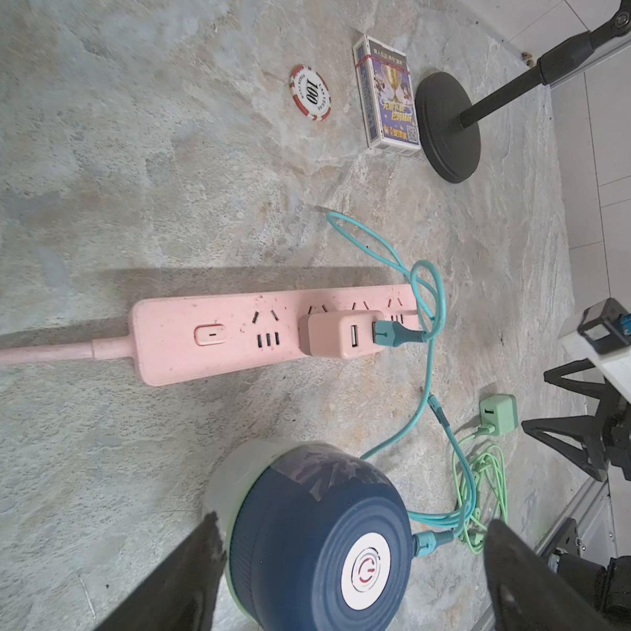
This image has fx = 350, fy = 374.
(1) From where this photo was taken, how far away is the poker chip seen at (x=307, y=86)? Round it.
Solution: 0.29 meters
(2) To get the tool pointing straight at the poker chip seen at (x=307, y=86), which way do I go and by how much? Round it.
Solution: 0.04 meters to the left, then 0.12 meters up
(3) Report the distance the pink power strip seen at (x=199, y=336) lies ahead of the fingertips along the gripper's heading. Round it.
Solution: 0.11 meters
(4) Does the pink power strip seen at (x=199, y=336) lie left or right of the jaws?
Solution: left
